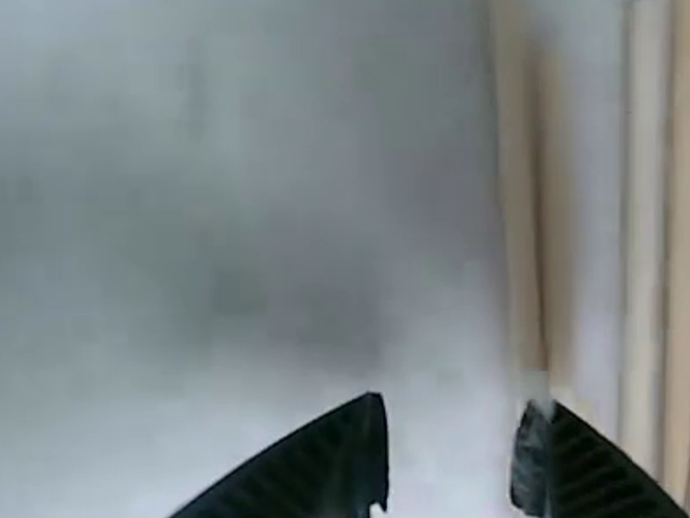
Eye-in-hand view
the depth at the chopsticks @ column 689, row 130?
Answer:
14.8 centimetres.
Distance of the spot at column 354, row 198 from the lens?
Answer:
14.5 centimetres.
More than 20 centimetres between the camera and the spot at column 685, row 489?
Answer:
No.
